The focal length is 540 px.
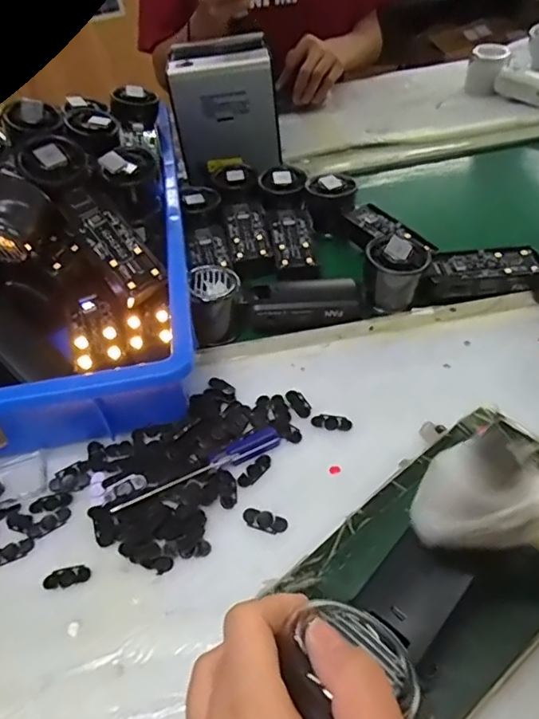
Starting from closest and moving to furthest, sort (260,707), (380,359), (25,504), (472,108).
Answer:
(260,707)
(25,504)
(380,359)
(472,108)

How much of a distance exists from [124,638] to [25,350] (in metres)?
0.247

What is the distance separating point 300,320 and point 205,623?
10.69 inches

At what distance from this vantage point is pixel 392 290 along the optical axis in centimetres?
49.6

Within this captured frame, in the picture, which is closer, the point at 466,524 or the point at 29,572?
the point at 466,524

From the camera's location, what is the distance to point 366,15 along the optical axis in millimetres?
1058

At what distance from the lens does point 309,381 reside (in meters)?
0.436

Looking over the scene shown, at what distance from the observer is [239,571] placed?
33.1cm

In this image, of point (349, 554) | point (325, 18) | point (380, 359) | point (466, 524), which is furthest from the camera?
point (325, 18)

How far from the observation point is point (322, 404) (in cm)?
41.7

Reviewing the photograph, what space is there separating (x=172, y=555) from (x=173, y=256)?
0.809 ft

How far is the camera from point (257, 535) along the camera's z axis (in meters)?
0.346

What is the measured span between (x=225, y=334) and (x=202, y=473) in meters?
0.158

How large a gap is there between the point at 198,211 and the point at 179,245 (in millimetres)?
145

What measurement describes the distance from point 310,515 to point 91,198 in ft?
1.078

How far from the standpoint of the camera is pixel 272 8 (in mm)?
1045

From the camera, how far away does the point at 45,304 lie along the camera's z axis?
489 mm

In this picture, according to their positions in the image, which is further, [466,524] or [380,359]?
[380,359]

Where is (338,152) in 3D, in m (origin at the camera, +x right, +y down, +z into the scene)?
(0.098, -0.293, 0.767)

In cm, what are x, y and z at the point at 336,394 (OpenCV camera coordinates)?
(5.2, 2.8, 42.1)

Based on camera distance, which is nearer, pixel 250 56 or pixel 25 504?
pixel 25 504

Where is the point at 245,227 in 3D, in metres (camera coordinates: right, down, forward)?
(-0.026, -0.145, 0.596)

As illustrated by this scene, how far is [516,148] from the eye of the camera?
745 mm
